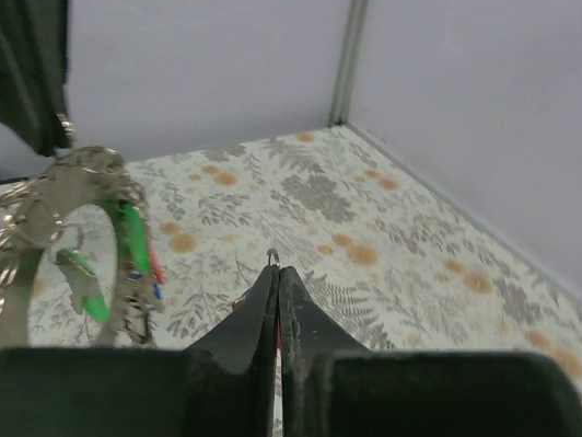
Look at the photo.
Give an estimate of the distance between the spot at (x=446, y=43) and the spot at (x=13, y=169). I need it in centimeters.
79.0 centimeters.
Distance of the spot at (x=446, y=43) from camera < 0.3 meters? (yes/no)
No.
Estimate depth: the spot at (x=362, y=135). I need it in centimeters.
96.8 centimeters.
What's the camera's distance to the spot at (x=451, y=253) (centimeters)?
67.5 centimeters.
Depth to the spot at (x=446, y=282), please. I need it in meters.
0.621 meters.
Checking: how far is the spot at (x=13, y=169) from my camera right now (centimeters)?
74.4 centimeters.
